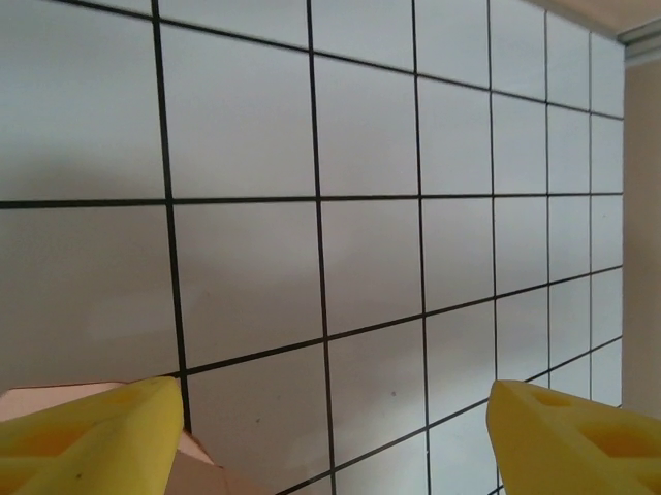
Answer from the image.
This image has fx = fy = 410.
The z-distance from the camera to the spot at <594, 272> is 0.517 metres.
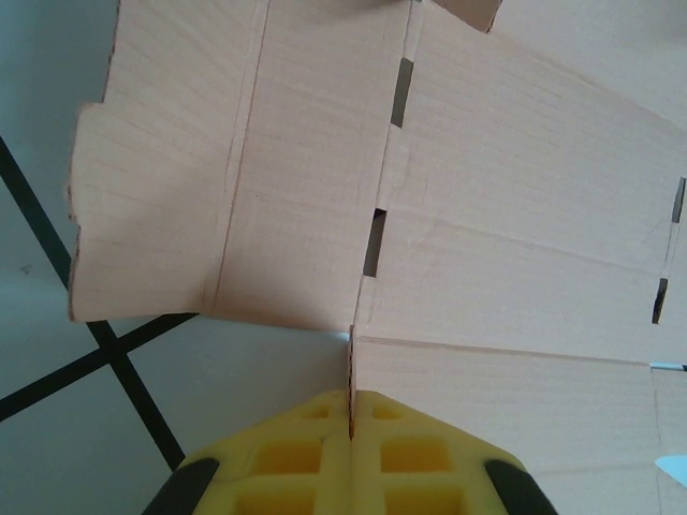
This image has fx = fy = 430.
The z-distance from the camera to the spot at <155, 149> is 0.084 metres.
